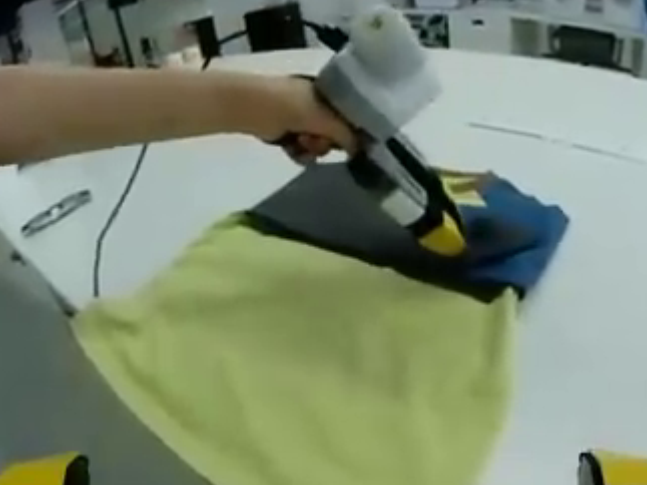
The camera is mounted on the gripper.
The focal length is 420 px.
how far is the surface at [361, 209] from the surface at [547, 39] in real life Approx. 302.7 cm.
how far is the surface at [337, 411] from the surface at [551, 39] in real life Approx. 337.4 cm.
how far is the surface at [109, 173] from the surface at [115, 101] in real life Approx. 56.1 cm.
